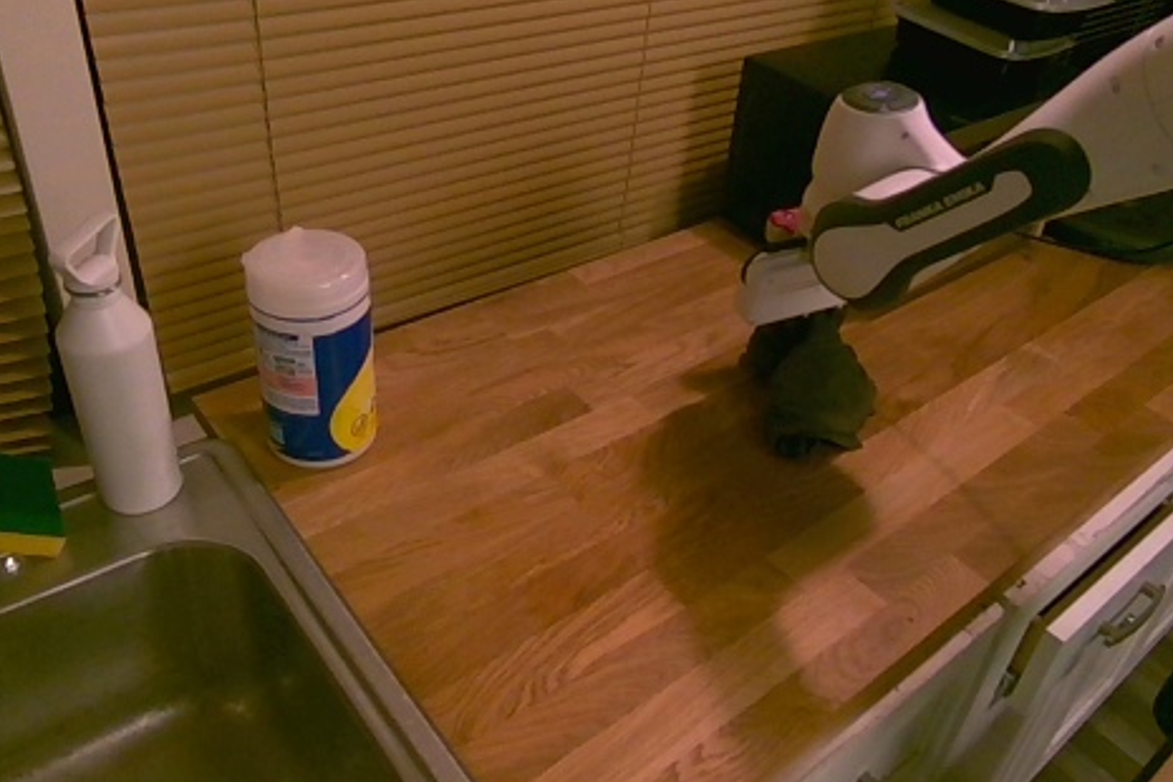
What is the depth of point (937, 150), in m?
0.862
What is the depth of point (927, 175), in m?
0.856
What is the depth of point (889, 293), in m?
0.818
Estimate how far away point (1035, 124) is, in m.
0.695
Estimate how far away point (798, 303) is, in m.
1.026
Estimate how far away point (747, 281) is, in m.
0.997
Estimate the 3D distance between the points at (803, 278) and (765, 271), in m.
0.044
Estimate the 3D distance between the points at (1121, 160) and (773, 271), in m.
0.365
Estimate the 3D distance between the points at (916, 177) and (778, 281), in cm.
18.4
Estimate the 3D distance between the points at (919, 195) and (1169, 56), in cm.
18.8
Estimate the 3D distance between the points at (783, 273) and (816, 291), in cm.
5.8
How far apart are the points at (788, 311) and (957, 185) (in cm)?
31.6
